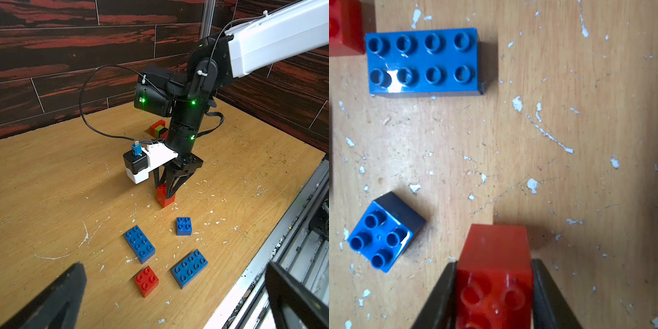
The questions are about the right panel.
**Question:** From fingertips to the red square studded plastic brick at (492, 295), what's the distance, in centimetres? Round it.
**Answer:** 1

